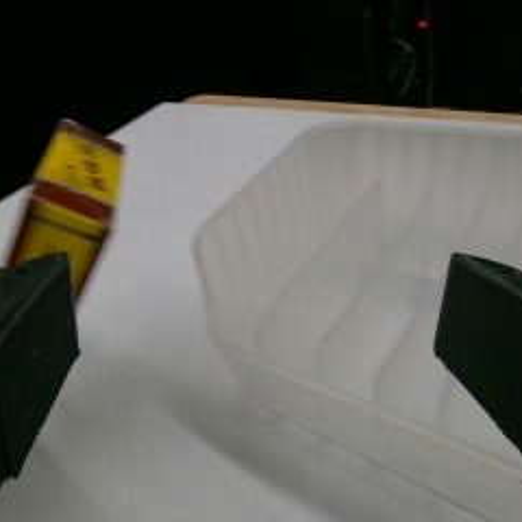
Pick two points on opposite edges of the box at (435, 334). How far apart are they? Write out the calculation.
Physical size ≈ 17.0 cm
Edges: (435, 122), (435, 490)
Apparent size = 490 − 122 = 368 px
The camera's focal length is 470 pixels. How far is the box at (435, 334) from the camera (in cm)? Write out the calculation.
Depth = focal length × physical size / apparent size = 470 × 17.0 / 368 = 21.7 cm
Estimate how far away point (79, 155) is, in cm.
14.9
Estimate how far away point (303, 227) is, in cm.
27.4
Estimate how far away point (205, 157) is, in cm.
48.5
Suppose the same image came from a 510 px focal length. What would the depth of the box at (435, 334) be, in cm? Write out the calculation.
Depth = focal length × physical size / apparent size = 510 × 17.0 / 368 = 23.6 cm
